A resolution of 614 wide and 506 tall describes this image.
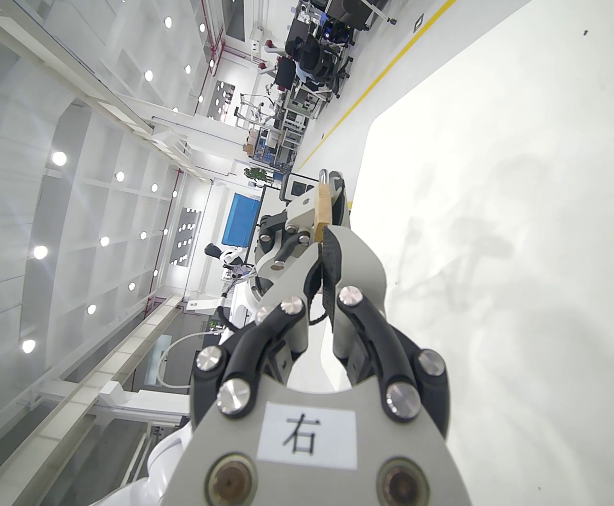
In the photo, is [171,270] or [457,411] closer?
[457,411]

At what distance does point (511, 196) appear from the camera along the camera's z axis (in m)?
0.20

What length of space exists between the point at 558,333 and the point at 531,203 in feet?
0.35

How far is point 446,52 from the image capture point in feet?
4.68

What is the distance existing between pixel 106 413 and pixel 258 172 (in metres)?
5.75

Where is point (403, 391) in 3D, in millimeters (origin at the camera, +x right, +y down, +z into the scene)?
(27, 40, 63)

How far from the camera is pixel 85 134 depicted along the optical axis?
3328 millimetres

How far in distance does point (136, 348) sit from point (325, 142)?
5.67 m

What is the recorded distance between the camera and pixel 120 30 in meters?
3.25

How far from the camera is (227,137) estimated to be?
483.6cm

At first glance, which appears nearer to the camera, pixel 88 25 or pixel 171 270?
pixel 88 25

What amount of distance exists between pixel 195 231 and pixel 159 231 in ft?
3.07

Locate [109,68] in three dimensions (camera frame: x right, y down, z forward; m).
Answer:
(-3.184, -2.867, 3.311)

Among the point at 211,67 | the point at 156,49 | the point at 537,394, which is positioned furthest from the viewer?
the point at 211,67

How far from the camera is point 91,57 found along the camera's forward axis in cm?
293.4

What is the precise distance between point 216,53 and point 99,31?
388.3cm

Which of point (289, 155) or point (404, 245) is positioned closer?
point (404, 245)

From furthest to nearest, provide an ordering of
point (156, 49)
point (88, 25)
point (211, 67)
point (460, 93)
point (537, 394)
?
point (211, 67)
point (156, 49)
point (88, 25)
point (460, 93)
point (537, 394)

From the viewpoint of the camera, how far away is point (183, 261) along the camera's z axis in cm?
636.8

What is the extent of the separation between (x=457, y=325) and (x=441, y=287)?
0.146 ft

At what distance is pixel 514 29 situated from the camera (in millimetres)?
217

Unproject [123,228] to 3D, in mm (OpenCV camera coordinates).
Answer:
(-3980, -394, 4796)

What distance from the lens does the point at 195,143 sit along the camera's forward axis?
15.892ft
